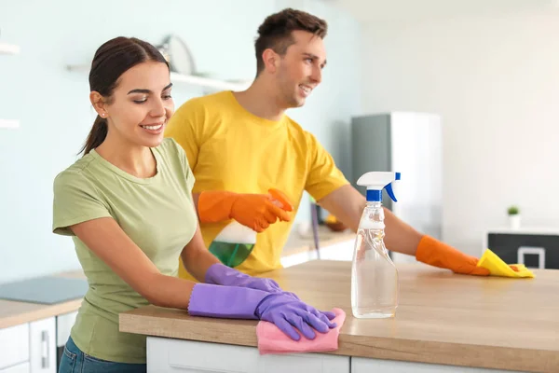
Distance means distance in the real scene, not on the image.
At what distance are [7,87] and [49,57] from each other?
27cm

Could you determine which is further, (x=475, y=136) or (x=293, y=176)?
(x=475, y=136)

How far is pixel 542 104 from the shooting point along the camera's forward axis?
5.61 meters

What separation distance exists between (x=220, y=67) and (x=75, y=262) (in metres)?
1.56

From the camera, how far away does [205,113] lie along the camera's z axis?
7.05 feet

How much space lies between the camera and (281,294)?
1.32 metres

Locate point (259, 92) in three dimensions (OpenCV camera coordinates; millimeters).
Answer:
(-66, -307, 2242)

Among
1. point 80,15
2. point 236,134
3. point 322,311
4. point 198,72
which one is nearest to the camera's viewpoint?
point 322,311

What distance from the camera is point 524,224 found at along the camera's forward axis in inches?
224

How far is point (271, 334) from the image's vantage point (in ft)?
3.98

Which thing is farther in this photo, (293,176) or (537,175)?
(537,175)

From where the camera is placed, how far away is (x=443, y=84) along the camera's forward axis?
593 centimetres

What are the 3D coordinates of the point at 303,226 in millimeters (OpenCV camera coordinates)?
(157, 261, 4504)

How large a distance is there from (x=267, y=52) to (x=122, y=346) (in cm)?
123

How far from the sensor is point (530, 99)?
5.63 meters

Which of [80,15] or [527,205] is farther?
[527,205]

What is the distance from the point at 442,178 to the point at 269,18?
12.4 ft

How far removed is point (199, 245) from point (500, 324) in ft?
2.44

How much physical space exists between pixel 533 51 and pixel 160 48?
359cm

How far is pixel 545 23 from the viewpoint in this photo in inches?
220

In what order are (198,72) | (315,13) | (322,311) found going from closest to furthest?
(322,311), (198,72), (315,13)

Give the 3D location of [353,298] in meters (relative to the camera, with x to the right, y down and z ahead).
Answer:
(0.14, 0.21, 1.31)

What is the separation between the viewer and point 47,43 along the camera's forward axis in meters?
2.81
